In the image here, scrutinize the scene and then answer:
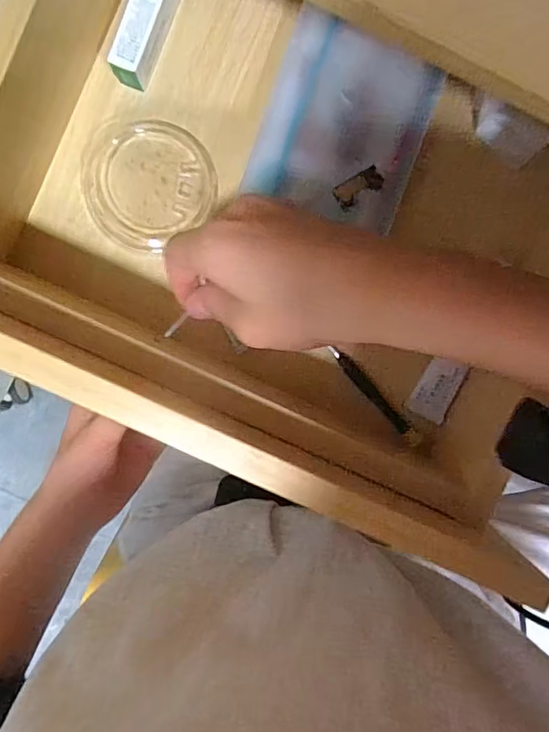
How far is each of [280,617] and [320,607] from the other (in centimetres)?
2.4

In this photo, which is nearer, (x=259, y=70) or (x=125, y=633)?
(x=125, y=633)

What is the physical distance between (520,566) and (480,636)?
4.2 cm

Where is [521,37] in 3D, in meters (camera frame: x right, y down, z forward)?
(0.146, -0.194, 0.302)

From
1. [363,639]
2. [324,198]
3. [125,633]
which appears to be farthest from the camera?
[324,198]

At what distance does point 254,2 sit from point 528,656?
1.385ft

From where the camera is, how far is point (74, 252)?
34.9cm

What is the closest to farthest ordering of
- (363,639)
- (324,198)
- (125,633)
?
(363,639) < (125,633) < (324,198)

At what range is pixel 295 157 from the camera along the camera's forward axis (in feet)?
1.125

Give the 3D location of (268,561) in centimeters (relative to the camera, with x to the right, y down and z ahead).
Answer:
(-0.4, 13.3, 34.9)

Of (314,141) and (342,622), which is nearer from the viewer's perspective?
(342,622)

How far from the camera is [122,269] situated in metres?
0.354

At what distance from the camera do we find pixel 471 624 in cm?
27.7

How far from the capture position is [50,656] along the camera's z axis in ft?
0.910

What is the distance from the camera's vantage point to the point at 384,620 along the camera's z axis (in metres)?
0.269

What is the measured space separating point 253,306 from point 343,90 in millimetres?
199

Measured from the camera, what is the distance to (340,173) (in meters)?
0.342

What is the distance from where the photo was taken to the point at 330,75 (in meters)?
0.340

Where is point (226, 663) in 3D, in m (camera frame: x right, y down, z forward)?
(-0.024, 0.148, 0.255)

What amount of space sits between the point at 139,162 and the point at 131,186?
17 mm

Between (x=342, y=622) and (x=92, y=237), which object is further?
(x=92, y=237)

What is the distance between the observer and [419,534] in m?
0.249

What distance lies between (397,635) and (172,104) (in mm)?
352
